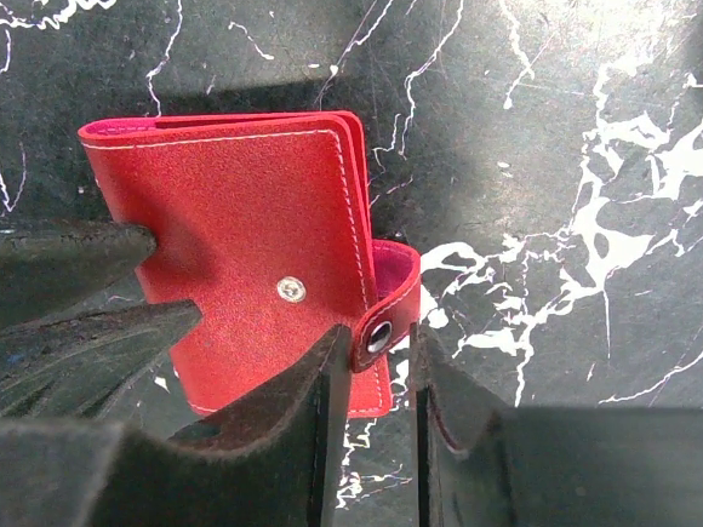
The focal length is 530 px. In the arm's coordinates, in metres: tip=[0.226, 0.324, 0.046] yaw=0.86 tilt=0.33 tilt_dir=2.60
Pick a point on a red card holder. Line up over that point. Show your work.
Red card holder: pixel (241, 183)
Where the gripper would land: (377, 331)
Gap right in the picture ≈ -0.036 m
Gap up in the picture ≈ 0.040 m
Picture right, in the arm's axes = (cos(yaw), sin(yaw)) = (cos(0.86), sin(0.86)) = (0.652, 0.758)
Picture up, in the arm's axes = (-sin(yaw), cos(yaw)) = (-0.758, 0.652)
Move = gap right × picture right + gap up × picture up = -0.036 × (0.652, 0.758) + 0.040 × (-0.758, 0.652) = (-0.054, -0.001) m
Target = tip + move = (0.226, 0.324) + (-0.054, -0.001) = (0.172, 0.323) m
Distance to move = √((-0.054)² + (-0.001)²) = 0.054 m
Lined up before moving (within 0.02 m)? 0.054 ≥ 0.02, so no
